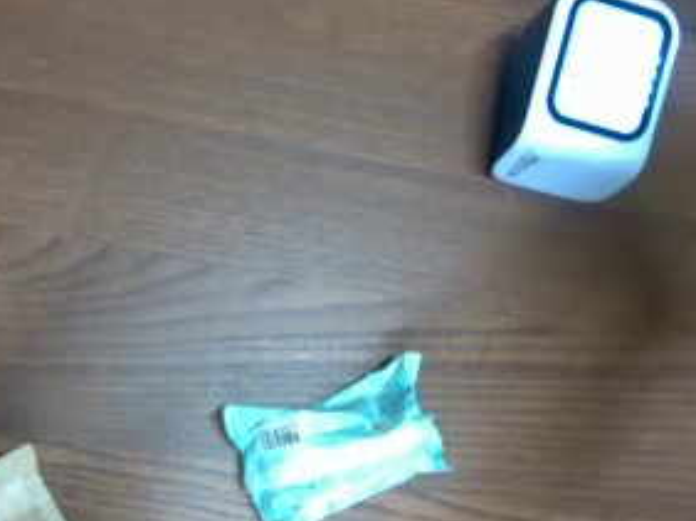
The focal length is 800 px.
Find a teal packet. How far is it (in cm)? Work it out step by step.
Position in the image: (336, 450)
Edges: (242, 477), (433, 421)
Size in the image = √((433 − 242)² + (477 − 421)²) = 199 px
Physical size ≈ 12.5 cm
Depth = focal length × physical size ÷ size in the image = 800 × 12.5 ÷ 199 = 50.3 cm
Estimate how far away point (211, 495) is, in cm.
48.1
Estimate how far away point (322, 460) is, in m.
0.487
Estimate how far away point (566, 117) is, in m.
0.509
